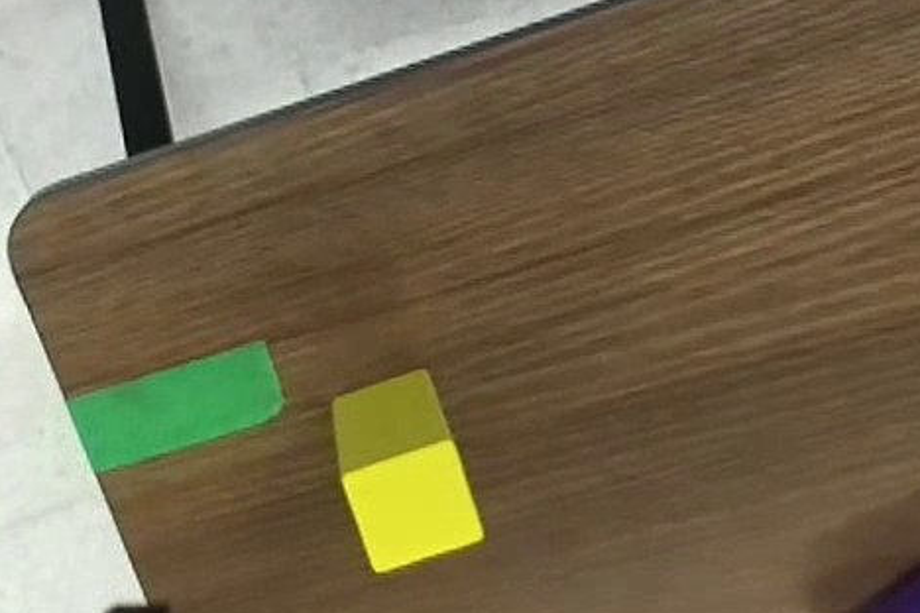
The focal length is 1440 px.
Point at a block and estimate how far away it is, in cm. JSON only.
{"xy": [403, 480], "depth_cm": 35.9}
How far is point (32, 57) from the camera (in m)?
1.010
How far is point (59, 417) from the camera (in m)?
1.116
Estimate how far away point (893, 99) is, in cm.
38.4
